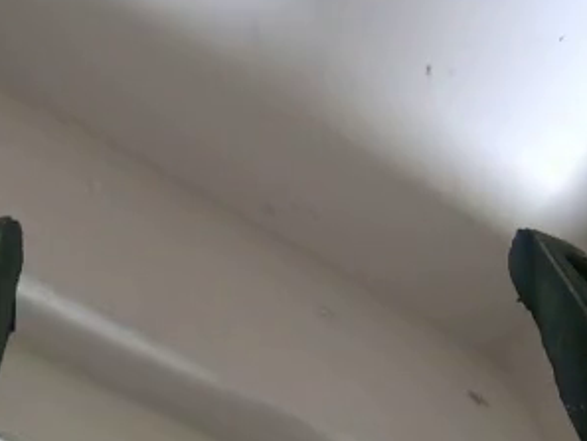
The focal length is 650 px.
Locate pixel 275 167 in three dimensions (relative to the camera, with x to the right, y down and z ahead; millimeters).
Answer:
(-9, -24, 302)

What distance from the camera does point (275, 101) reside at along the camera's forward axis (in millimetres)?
292

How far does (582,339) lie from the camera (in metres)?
0.108

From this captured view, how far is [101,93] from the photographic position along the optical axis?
285 millimetres

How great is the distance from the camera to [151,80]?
0.936ft

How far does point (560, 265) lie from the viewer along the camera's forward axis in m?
0.119

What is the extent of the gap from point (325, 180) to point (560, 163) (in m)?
0.105

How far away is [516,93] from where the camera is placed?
29.5cm

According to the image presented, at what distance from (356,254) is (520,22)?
4.77 inches

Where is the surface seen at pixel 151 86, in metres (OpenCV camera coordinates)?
(-0.064, -0.059, 0.286)

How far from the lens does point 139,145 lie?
292 mm

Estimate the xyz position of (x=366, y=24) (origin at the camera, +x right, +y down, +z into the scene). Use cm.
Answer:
(3.0, -8.2, 28.3)

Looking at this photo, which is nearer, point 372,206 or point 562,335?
point 562,335

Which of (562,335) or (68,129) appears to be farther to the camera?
(68,129)

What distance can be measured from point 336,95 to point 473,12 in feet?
0.211

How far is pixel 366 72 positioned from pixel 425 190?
6.3 cm

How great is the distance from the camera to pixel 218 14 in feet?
0.913

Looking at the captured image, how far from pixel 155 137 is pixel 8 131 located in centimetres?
6.7

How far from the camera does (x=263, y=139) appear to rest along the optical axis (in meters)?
0.298

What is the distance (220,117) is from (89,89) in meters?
0.059
